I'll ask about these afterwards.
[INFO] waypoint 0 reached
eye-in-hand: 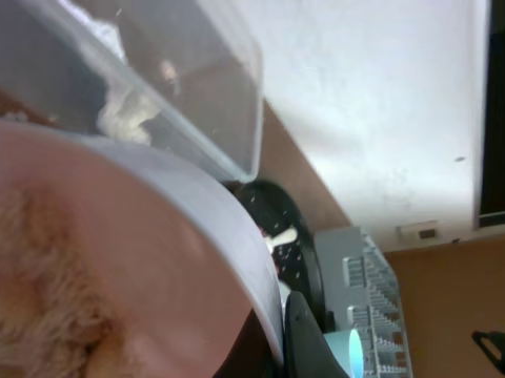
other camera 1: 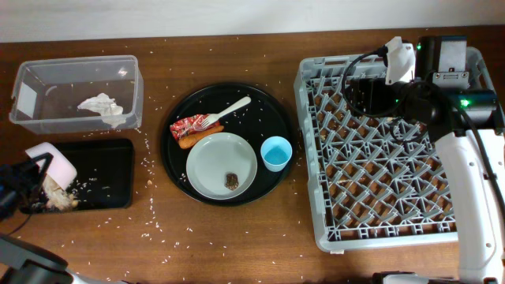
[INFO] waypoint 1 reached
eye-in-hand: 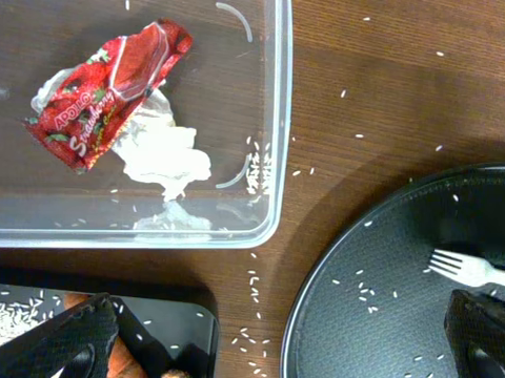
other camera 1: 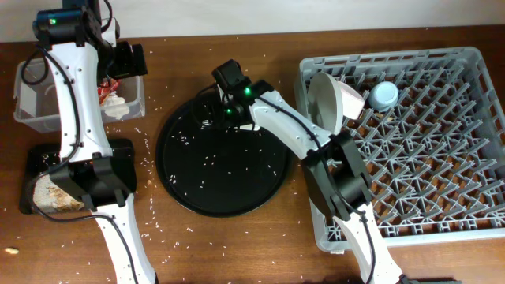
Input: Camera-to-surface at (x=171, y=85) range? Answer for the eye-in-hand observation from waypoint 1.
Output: 27.5cm
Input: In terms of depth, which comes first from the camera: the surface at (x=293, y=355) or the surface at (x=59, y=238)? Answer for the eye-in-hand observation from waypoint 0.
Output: The surface at (x=293, y=355)
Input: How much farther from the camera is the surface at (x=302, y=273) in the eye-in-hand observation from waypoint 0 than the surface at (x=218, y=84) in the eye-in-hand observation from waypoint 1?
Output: 29.9cm
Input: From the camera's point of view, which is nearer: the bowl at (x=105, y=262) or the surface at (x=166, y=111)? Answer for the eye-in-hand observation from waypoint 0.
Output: The bowl at (x=105, y=262)
